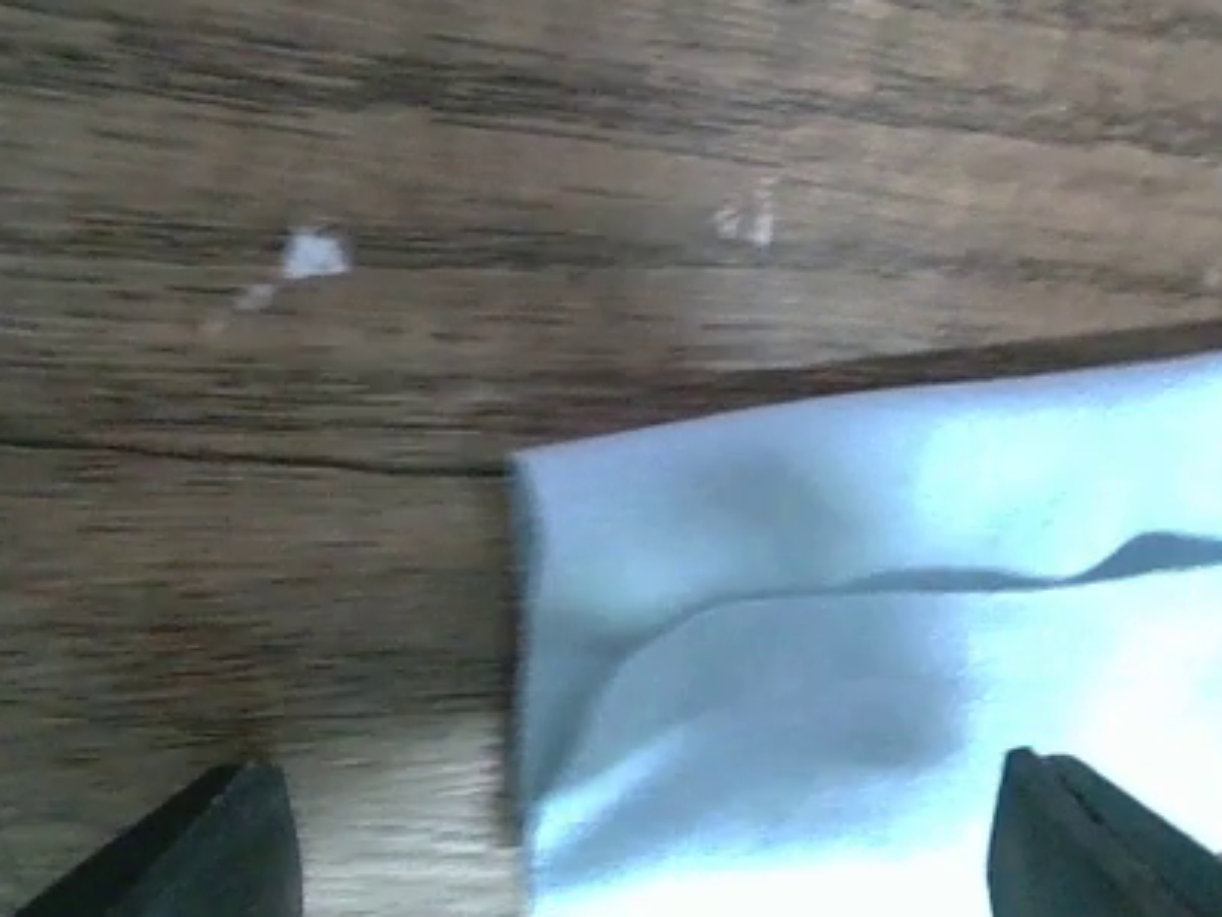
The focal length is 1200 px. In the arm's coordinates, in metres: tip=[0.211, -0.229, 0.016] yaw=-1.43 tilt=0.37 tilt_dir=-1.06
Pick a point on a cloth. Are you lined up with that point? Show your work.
Cloth: pixel (1220, 579)
Where the gripper would land: (614, 774)
Error right in the image ≈ 0.065 m
Error up in the image ≈ 0.007 m
Image right, in the arm's axes = (cos(yaw), sin(yaw)) = (cos(-1.43), sin(-1.43)) = (0.140, -0.990)
Image up, in the arm's axes = (-sin(yaw), cos(yaw)) = (0.990, 0.140)
Move = error right * image right + error up * image up = 0.065 * (0.140, -0.990) + 0.007 * (0.990, 0.140) = (0.016, -0.063) m
Target = tip + move = (0.211, -0.229) + (0.016, -0.063) = (0.227, -0.292) m
Distance to move = sqrt(0.016^2 + (-0.063)^2) = 0.065 m
Lined up (within 0.02 m)? 0.065 >= 0.02, so no
